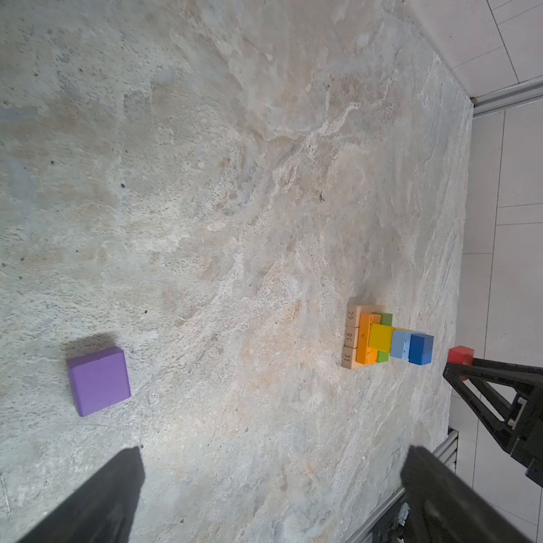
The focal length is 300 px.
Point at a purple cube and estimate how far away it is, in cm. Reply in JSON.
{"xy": [99, 380], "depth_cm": 18.3}
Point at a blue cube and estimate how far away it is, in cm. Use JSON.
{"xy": [420, 348], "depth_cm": 34.0}
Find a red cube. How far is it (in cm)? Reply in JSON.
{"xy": [461, 355], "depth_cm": 30.9}
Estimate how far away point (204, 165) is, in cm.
23.6
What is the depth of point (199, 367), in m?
0.25
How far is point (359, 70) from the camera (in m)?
0.37
